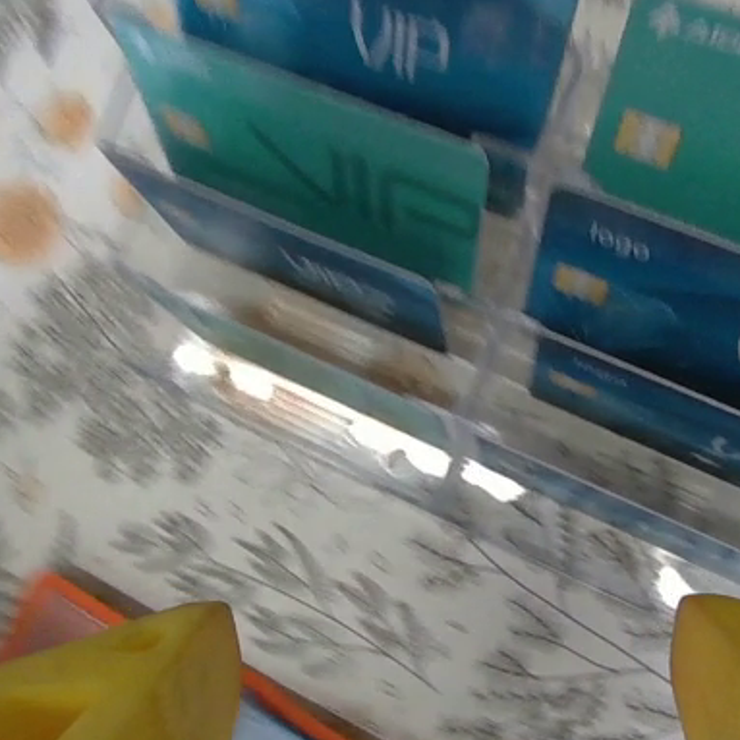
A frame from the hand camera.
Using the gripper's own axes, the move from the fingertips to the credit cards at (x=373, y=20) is 0.014 meters to the left, 0.068 meters up and 0.088 meters forward.
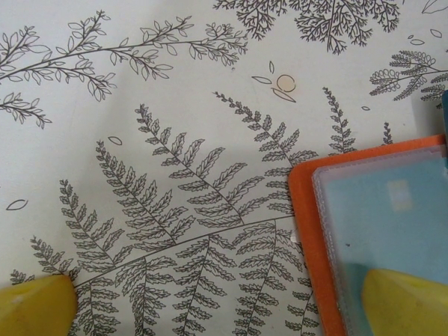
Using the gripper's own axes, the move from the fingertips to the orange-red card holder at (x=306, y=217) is 0.032 meters to the right, 0.015 meters up and 0.018 meters forward.
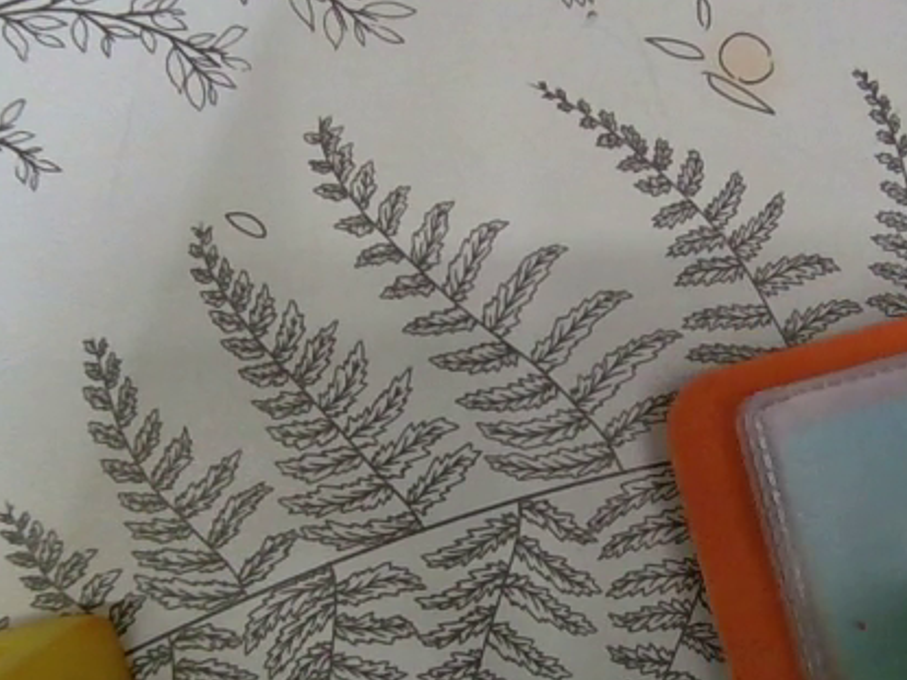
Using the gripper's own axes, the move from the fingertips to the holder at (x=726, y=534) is 0.022 meters to the right, 0.007 meters up and 0.011 meters forward.
